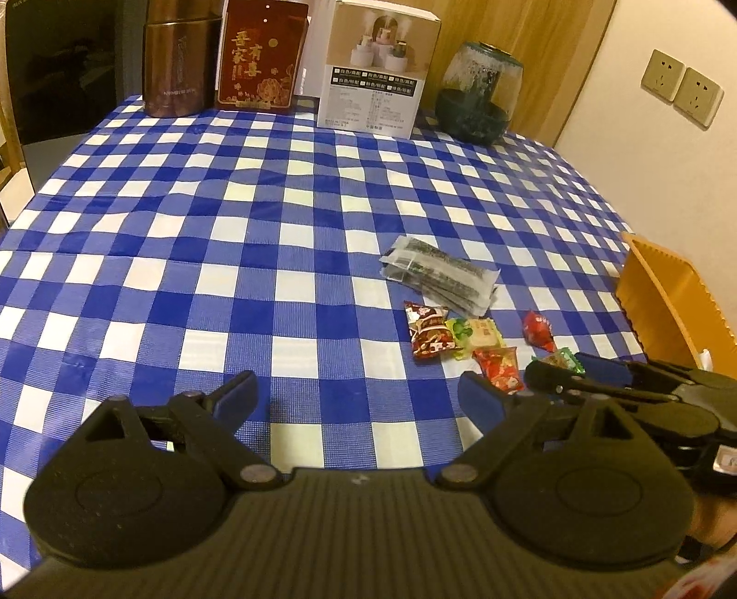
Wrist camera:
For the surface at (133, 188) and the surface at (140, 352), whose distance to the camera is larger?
surface at (133, 188)
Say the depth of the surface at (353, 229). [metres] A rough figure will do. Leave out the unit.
0.30
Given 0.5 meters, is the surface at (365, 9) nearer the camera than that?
yes
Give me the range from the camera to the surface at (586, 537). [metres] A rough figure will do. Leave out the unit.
0.04
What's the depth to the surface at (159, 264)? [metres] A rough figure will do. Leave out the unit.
0.22
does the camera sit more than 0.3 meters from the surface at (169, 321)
no
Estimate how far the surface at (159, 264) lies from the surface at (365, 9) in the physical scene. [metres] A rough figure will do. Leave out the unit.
0.37
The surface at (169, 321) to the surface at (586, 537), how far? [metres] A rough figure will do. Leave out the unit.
0.23
